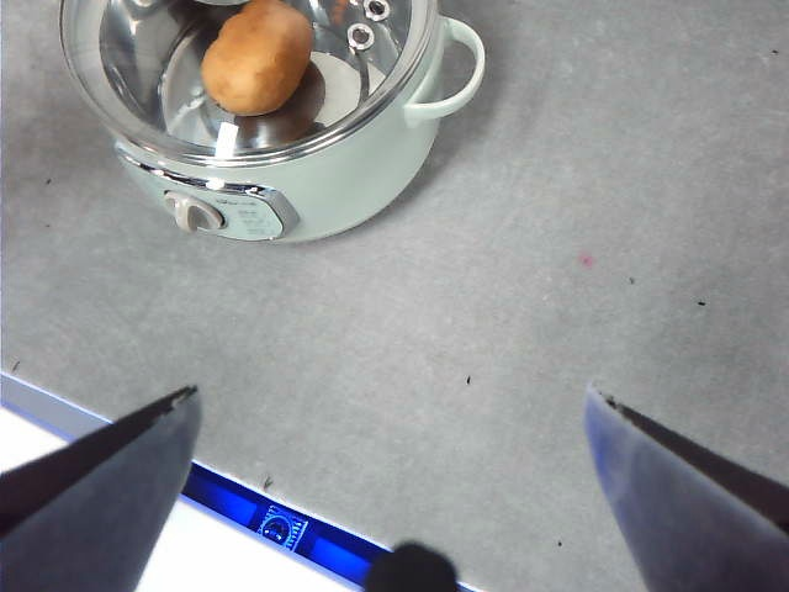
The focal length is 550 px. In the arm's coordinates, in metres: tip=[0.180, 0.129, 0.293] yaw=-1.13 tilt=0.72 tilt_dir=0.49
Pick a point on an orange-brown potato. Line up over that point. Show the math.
Orange-brown potato: at (255, 56)
Where the gripper would land: (415, 464)
Offset right in the image ~ -0.108 m
Offset up in the image ~ 0.259 m
Image right, in the arm's axes = (cos(yaw), sin(yaw)) = (cos(-1.13), sin(-1.13)) = (0.427, -0.904)
Image up, in the arm's axes = (-sin(yaw), cos(yaw)) = (0.904, 0.427)
Move = offset right * image right + offset up * image up = -0.108 * (0.427, -0.904) + 0.259 * (0.904, 0.427) = (0.188, 0.208) m
New position = tip + move = (0.180, 0.129) + (0.188, 0.208) = (0.368, 0.337) m
Length of the move = sqrt(0.188**2 + 0.208**2) = 0.280 m
Lined up to begin with (within 0.02 m)? 0.280 >= 0.02, so no
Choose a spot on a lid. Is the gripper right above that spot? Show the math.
Lid: at (123, 75)
Where the gripper would land: (415, 464)
Offset right in the image ~ -0.189 m
Offset up in the image ~ 0.234 m
Image right, in the arm's axes = (cos(yaw), sin(yaw)) = (cos(-1.13), sin(-1.13)) = (0.427, -0.904)
Image up, in the arm's axes = (-sin(yaw), cos(yaw)) = (0.904, 0.427)
Move = offset right * image right + offset up * image up = -0.189 * (0.427, -0.904) + 0.234 * (0.904, 0.427) = (0.131, 0.271) m
New position = tip + move = (0.180, 0.129) + (0.131, 0.271) = (0.311, 0.400) m
Length of the move = sqrt(0.131**2 + 0.271**2) = 0.301 m
Lined up (within 0.02 m)? 0.301 >= 0.02, so no
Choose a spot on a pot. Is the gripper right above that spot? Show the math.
Pot: at (358, 185)
Where the gripper would land: (415, 464)
Offset right in the image ~ -0.039 m
Offset up in the image ~ 0.178 m
Image right, in the arm's axes = (cos(yaw), sin(yaw)) = (cos(-1.13), sin(-1.13)) = (0.427, -0.904)
Image up, in the arm's axes = (-sin(yaw), cos(yaw)) = (0.904, 0.427)
Move = offset right * image right + offset up * image up = -0.039 * (0.427, -0.904) + 0.178 * (0.904, 0.427) = (0.144, 0.111) m
New position = tip + move = (0.180, 0.129) + (0.144, 0.111) = (0.324, 0.240) m
Length of the move = sqrt(0.144**2 + 0.111**2) = 0.182 m
Lined up (within 0.02 m)? 0.182 >= 0.02, so no
